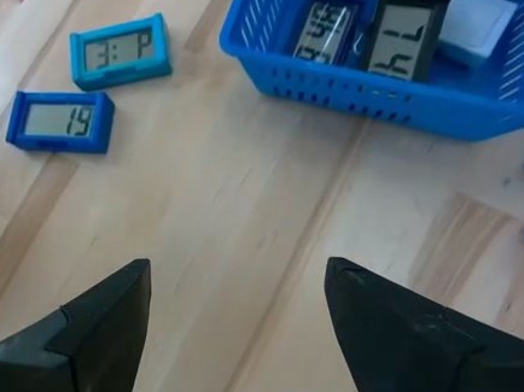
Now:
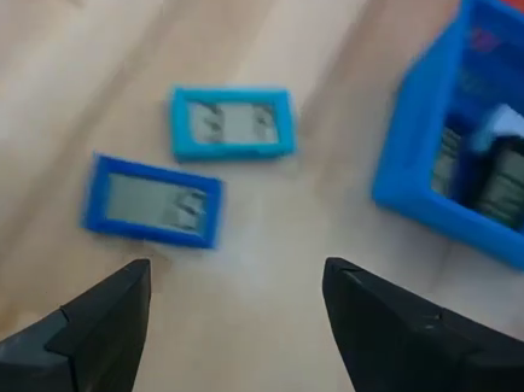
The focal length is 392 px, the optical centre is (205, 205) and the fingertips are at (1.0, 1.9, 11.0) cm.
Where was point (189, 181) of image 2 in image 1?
[85, 99]
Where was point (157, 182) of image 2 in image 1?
[60, 104]
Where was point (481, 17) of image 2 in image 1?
out of view
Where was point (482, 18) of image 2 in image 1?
out of view
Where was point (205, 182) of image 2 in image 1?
[95, 97]
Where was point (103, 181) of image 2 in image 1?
[22, 109]
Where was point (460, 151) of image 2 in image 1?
[351, 25]
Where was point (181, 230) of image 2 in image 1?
[74, 136]
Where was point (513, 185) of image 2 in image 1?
[404, 40]
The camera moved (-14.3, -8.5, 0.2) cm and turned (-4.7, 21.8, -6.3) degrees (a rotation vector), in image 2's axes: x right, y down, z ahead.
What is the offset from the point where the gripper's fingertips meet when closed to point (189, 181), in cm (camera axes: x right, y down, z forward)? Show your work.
Match in image 1: (85, 99)
Lens distortion: small
With the camera's turn undone = (85, 99) rotated by (4.7, -21.8, 6.3) degrees = (-98, 9)
Parallax in x = -98 - 189 = -287 px
Pixels from centre = -98 - 205 = -303 px
Depth = (focal length * move right - pixels from centre * move ahead) / parallax = (392 * (-14.3) - (-303) * 0.2) / (-287) = (-5605.6 - (-60.6)) / (-287) = -5545 / (-287) = 19.3 cm
Right of the camera = (x - centre x) * depth / focal length = (189 - 205) * 19.3 / 392 = -0.8 cm
Down from the camera = (y - centre y) * depth / focal length = (181 - 205) * 19.3 / 392 = -1.2 cm
From the fingertips = (right, down, depth) - fingertips = (-0.8, -1.2, 19.3) - (1.0, 1.9, 11.0) = (-1.8, -3.1, 8.3) cm
Between the fingers? no
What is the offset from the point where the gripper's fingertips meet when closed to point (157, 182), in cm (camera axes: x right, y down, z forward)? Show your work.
Match in image 1: (60, 104)
Lens distortion: small
With the camera's turn undone = (60, 104) rotated by (4.7, -21.8, 6.3) degrees = (-138, 7)
Parallax in x = -138 - 157 = -295 px
Pixels from centre = -138 - 205 = -343 px
Depth = (focal length * move right - pixels from centre * move ahead) / parallax = (392 * (-14.3) - (-343) * 0.2) / (-295) = (-5605.6 - (-68.6)) / (-295) = -5537 / (-295) = 18.8 cm
Right of the camera = (x - centre x) * depth / focal length = (157 - 205) * 18.8 / 392 = -2.3 cm
Down from the camera = (y - centre y) * depth / focal length = (182 - 205) * 18.8 / 392 = -1.1 cm
From the fingertips = (right, down, depth) - fingertips = (-2.3, -1.1, 18.8) - (1.0, 1.9, 11.0) = (-3.3, -3.0, 7.8) cm
Between the fingers? no
